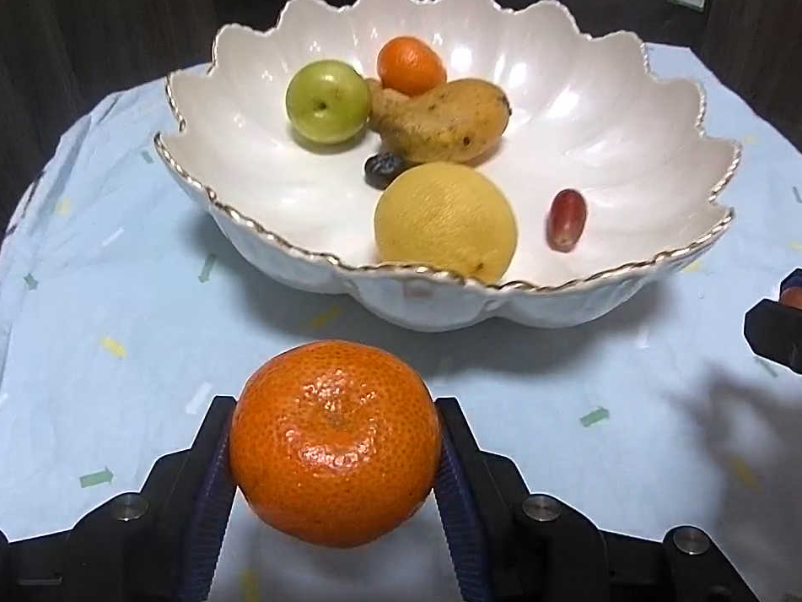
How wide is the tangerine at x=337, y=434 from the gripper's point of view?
4.1 cm.
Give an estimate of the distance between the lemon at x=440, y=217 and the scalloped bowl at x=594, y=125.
18.0 cm.
